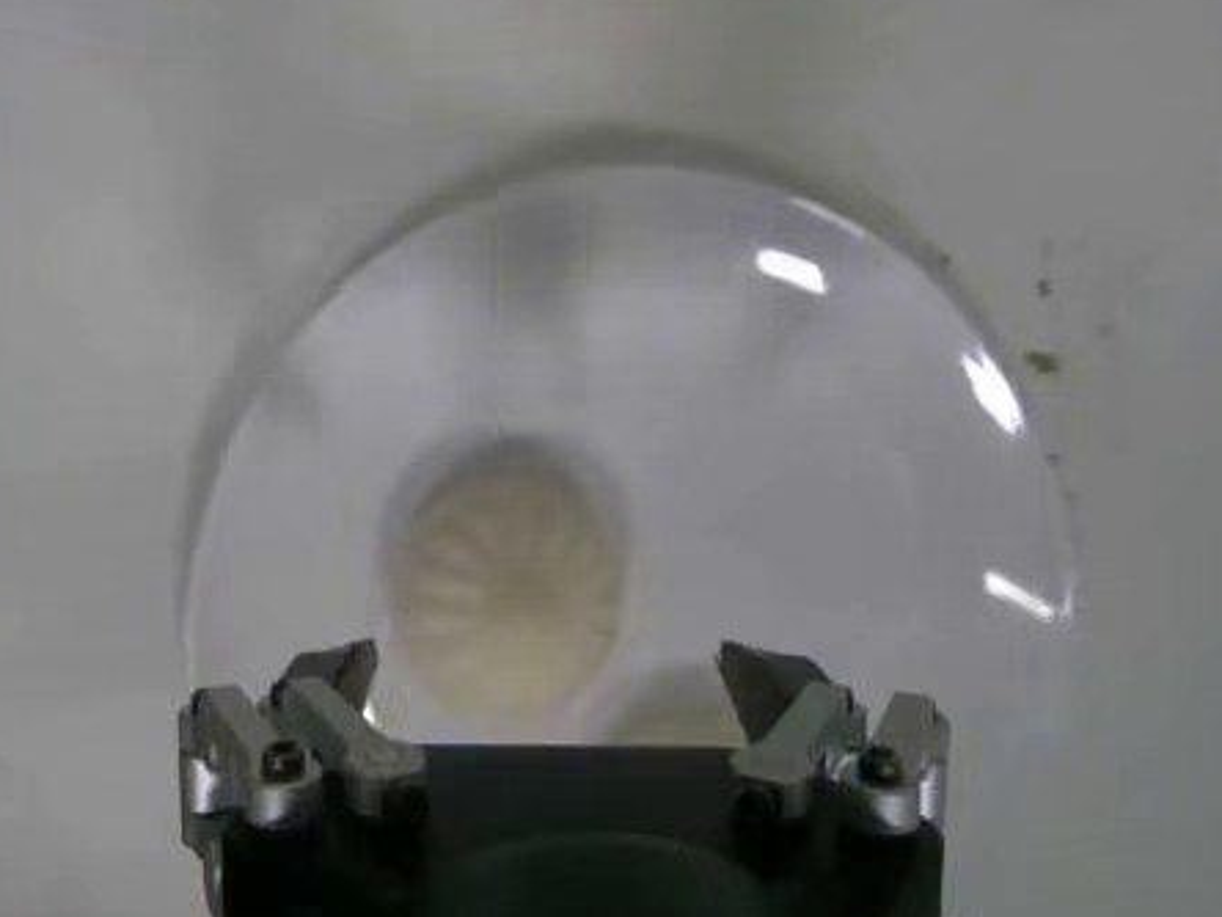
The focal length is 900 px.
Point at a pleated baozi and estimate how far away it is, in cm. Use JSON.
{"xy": [505, 579], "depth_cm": 31.8}
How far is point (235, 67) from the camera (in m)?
0.311
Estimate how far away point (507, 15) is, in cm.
32.2
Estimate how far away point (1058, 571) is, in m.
0.348
